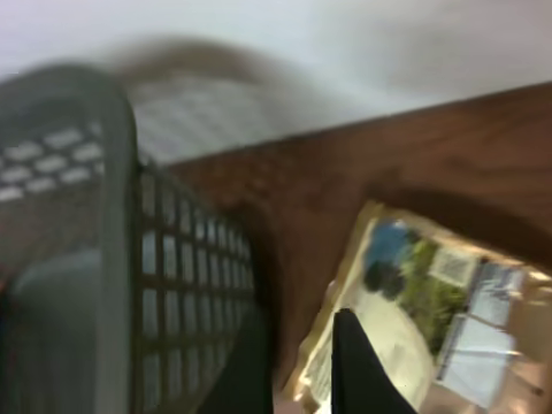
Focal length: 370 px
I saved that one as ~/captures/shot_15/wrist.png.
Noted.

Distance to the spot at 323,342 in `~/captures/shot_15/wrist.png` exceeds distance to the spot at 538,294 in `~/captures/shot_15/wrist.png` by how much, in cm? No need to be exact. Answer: Around 7 centimetres deeper.
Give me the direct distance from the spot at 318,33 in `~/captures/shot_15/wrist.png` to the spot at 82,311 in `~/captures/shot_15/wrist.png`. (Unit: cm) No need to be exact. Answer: 44 centimetres or so.
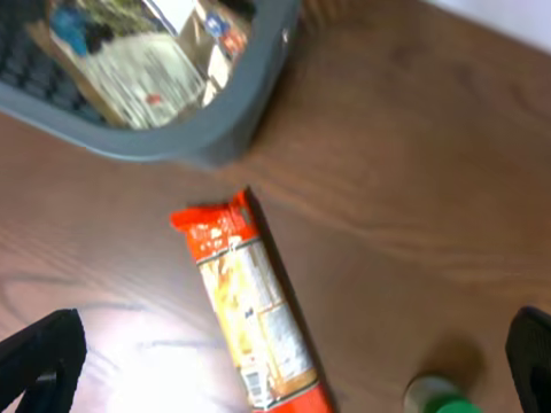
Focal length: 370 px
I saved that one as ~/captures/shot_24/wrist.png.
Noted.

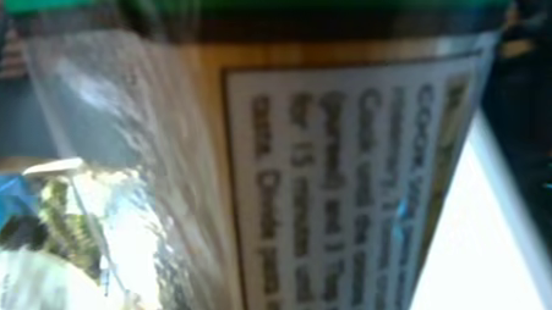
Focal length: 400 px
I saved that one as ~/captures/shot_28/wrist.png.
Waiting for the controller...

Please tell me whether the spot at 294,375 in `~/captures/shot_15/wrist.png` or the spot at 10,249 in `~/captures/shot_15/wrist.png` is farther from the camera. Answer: the spot at 10,249 in `~/captures/shot_15/wrist.png`
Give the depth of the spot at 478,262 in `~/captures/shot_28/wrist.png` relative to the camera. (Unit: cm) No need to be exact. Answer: The spot at 478,262 in `~/captures/shot_28/wrist.png` sits about 39 centimetres away.
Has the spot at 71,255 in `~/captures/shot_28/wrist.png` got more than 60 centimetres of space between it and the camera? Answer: no
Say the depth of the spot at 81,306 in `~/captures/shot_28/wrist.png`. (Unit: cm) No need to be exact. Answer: Depth: 38 centimetres.
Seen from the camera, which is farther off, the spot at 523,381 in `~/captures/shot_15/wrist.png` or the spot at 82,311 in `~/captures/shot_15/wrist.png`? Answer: I'd go with the spot at 82,311 in `~/captures/shot_15/wrist.png`.
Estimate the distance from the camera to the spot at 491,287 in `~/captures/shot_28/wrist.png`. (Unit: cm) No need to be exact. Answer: The spot at 491,287 in `~/captures/shot_28/wrist.png` sits about 39 centimetres away.
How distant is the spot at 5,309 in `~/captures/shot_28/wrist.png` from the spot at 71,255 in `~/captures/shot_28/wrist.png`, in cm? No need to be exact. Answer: Best guess: 6 centimetres.
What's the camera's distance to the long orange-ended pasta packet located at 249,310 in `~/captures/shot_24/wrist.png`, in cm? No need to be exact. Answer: Its depth is about 43 centimetres.
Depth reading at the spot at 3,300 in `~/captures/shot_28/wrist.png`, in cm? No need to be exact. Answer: Somewhere near 36 centimetres.
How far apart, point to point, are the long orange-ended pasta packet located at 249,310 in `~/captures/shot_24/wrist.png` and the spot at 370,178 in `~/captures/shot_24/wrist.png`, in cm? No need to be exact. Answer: Around 23 centimetres.
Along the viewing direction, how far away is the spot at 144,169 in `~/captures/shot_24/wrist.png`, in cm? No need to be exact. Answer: Roughly 49 centimetres from the viewpoint.
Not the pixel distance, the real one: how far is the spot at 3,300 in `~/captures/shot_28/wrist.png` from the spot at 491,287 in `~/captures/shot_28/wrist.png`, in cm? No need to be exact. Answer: They're about 46 centimetres apart.
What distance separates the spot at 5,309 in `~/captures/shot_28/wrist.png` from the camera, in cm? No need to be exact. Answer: About 36 centimetres from the camera.
